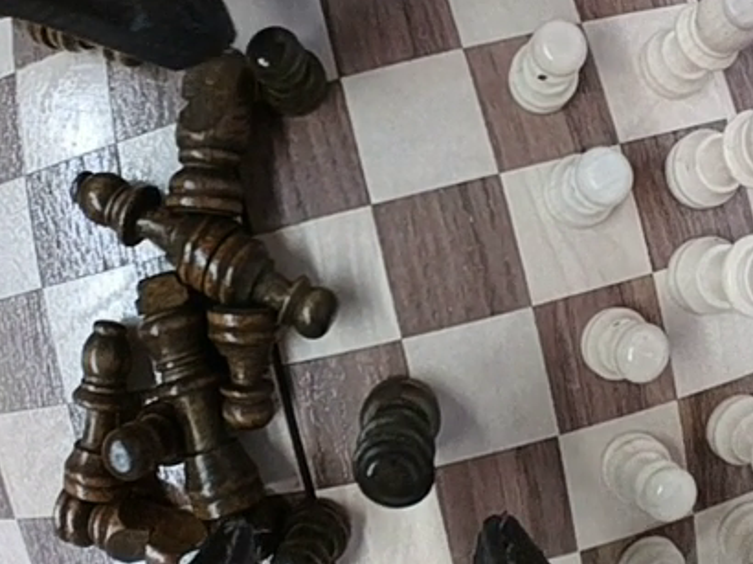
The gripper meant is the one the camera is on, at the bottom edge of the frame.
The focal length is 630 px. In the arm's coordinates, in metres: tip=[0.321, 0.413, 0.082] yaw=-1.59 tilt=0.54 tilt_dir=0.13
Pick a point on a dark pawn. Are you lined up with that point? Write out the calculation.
Dark pawn: at (401, 410)
Spot straight below the gripper: (384, 471)
Offset right in the image ≈ 0.005 m
Offset up in the image ≈ 0.020 m
Image right, in the arm's axes = (cos(yaw), sin(yaw)) = (cos(-1.59), sin(-1.59)) = (-0.019, -1.000)
Image up, in the arm's axes = (-sin(yaw), cos(yaw)) = (1.000, -0.019)
Move = offset right × image right + offset up × image up = 0.005 × (-0.019, -1.000) + 0.020 × (1.000, -0.019) = (0.020, -0.005) m
New position = tip + move = (0.321, 0.413) + (0.020, -0.005) = (0.341, 0.408) m
Length of the move = √(0.020² + (-0.005)²) = 0.021 m
Lined up (within 0.02 m)? 0.021 ≥ 0.02, so no
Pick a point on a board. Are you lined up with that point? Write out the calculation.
Board: at (401, 193)
Spot straight below the gripper: (384, 471)
Offset right in the image ≈ 0.004 m
Offset up in the image ≈ 0.063 m
Image right, in the arm's axes = (cos(yaw), sin(yaw)) = (cos(-1.59), sin(-1.59)) = (-0.019, -1.000)
Image up, in the arm's axes = (-sin(yaw), cos(yaw)) = (1.000, -0.019)
Move = offset right × image right + offset up × image up = 0.004 × (-0.019, -1.000) + 0.063 × (1.000, -0.019) = (0.063, -0.005) m
New position = tip + move = (0.321, 0.413) + (0.063, -0.005) = (0.384, 0.408) m
Length of the move = √(0.063² + (-0.005)²) = 0.063 m
Lined up (within 0.02 m)? 0.063 ≥ 0.02, so no
